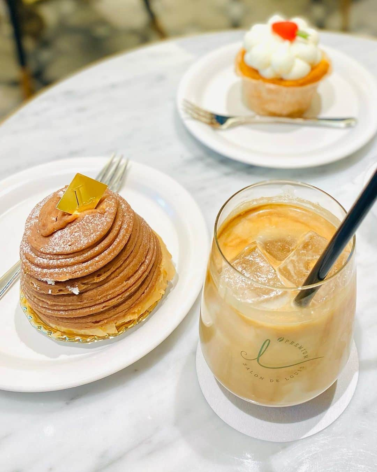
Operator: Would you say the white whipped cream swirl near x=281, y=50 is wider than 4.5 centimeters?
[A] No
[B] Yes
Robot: [B]
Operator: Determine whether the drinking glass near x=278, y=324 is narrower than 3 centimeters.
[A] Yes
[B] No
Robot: [B]
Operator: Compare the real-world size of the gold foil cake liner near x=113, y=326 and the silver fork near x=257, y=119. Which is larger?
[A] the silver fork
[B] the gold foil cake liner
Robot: [A]
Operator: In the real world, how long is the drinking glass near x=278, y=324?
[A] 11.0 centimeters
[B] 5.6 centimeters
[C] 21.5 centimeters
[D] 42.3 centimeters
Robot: [A]
